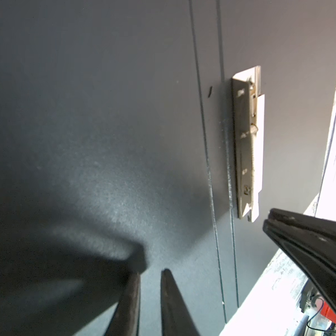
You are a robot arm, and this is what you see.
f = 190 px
**Question:** Is the folder at (60, 116) within 1 inch of the gripper's line of approach?
[a] Yes
[b] No
**Answer:** b

**Question:** Estimate the camera's range to the folder at (60, 116).
[a] 3.6 inches
[b] 2.4 inches
**Answer:** b

